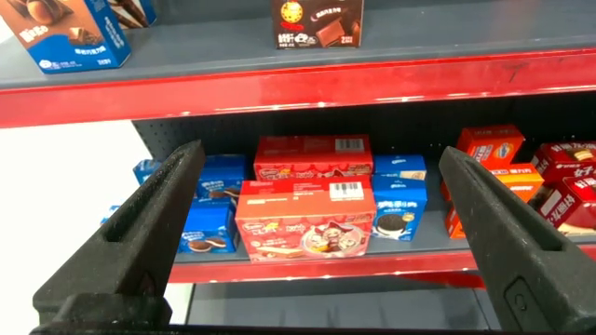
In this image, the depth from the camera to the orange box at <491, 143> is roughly 55 cm.
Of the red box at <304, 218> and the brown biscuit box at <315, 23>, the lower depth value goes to the brown biscuit box.
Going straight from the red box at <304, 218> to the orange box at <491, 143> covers 37 cm.
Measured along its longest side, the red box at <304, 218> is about 22 cm.
